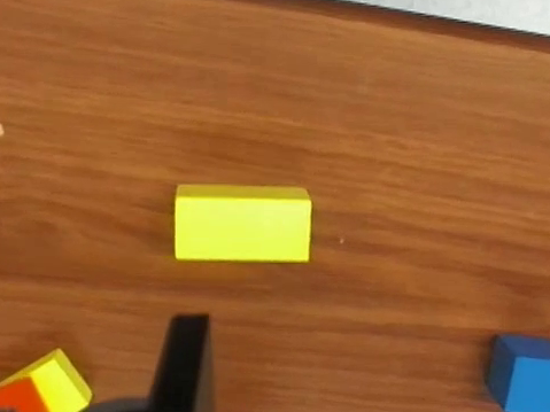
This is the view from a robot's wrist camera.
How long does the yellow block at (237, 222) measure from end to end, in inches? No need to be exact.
2
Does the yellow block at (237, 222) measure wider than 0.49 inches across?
Yes.
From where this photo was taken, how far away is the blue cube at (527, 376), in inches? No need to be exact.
16
